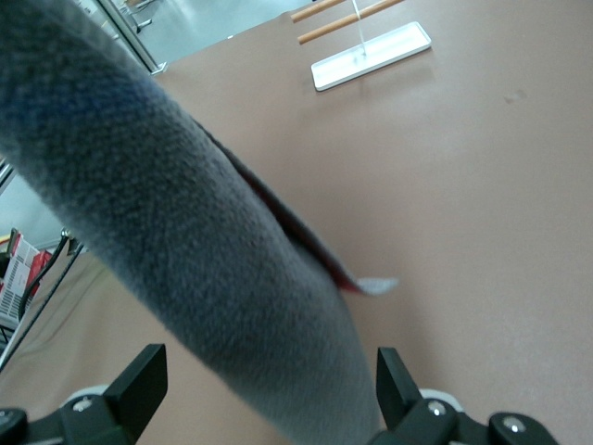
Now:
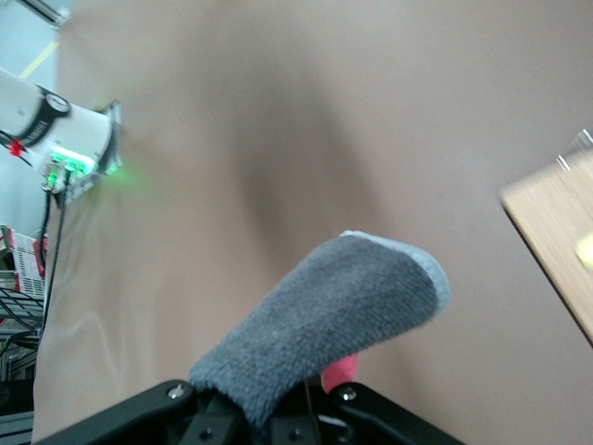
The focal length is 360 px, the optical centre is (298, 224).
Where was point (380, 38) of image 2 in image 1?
[507, 210]
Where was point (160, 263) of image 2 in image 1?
hidden
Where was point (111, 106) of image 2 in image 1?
hidden
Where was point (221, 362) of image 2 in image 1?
moved
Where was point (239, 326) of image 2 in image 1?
moved
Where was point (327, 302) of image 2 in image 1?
moved
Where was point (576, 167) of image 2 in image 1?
out of view
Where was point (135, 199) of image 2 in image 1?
hidden
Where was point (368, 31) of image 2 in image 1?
[492, 197]
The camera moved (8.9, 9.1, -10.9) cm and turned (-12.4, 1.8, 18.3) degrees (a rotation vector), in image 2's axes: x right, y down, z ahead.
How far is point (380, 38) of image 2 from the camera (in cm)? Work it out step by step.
In image 1: (507, 210)
Lens distortion: small
With the camera's turn undone = (507, 210) rotated by (12.4, -1.8, -18.3) degrees = (475, 66)
Shift in x = 475 − 380 = 95 px
Pixels from centre = 475 − 298 = 177 px
Depth = (focal length × move right − pixels from centre × move ahead) ÷ shift = (360 × 8.9 − 177 × (-10.9)) ÷ 95 = (3204 − (-1929.3)) ÷ 95 = 5133.3 ÷ 95 = 54.0 cm
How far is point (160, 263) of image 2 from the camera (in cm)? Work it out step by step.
In image 1: hidden, so can't triangulate
Depth ≈ 61.8 cm
